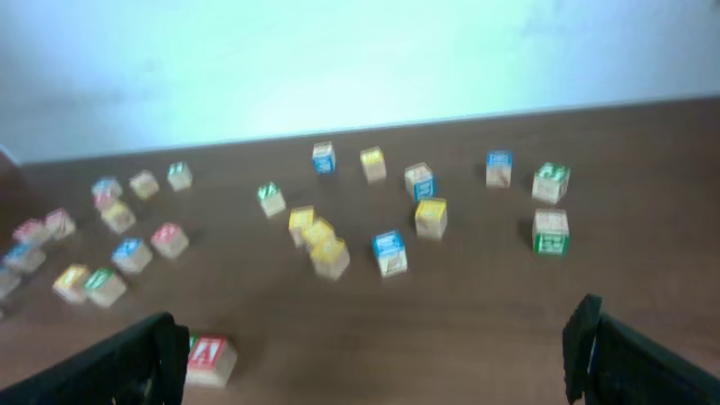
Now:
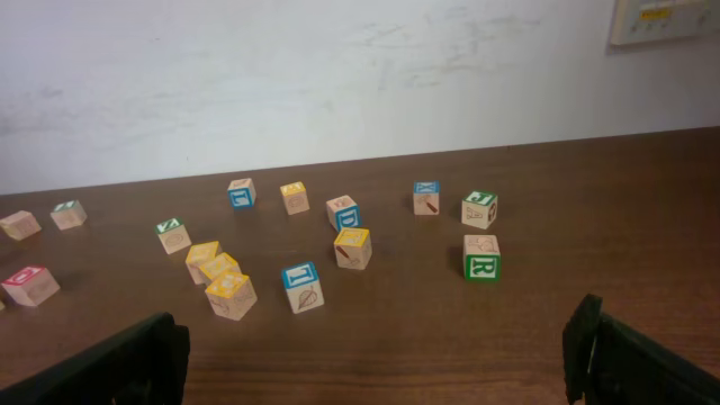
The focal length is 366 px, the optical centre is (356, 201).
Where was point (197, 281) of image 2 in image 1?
[297, 243]
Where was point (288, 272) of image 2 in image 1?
[379, 242]
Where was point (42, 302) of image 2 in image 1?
[179, 254]
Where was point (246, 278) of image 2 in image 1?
[343, 244]
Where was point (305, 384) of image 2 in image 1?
[398, 334]
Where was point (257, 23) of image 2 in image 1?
out of view
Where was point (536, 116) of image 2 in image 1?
[618, 77]
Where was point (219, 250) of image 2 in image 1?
[315, 216]
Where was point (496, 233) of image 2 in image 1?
[565, 208]
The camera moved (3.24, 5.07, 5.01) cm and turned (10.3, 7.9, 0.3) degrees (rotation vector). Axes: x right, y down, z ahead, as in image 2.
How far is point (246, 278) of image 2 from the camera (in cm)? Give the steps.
In image 1: (343, 244)
Lens distortion: small
With the camera's turn undone = (343, 244) rotated by (-10.3, -7.9, -0.3) degrees = (291, 314)
Parallax in x = 291 - 246 = 45 px
Pixels from centre = 291 - 356 = -65 px
Depth = (focal length · move right - pixels from centre · move ahead) / parallax = (366 · 3.24 - (-65) · 5.01) / 45 = (1185.84 - (-325.65)) / 45 = 1511.49 / 45 = 33.6 cm
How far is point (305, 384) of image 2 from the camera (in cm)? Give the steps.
In image 1: (398, 334)
Lens distortion: small
With the camera's turn undone = (398, 334) rotated by (-10.3, -7.9, -0.3) degrees = (350, 413)
Parallax in x = 350 - 305 = 45 px
Pixels from centre = 350 - 356 = -6 px
Depth = (focal length · move right - pixels from centre · move ahead) / parallax = (366 · 3.24 - (-6) · 5.01) / 45 = (1185.84 - (-30.06)) / 45 = 1215.9 / 45 = 27.0 cm
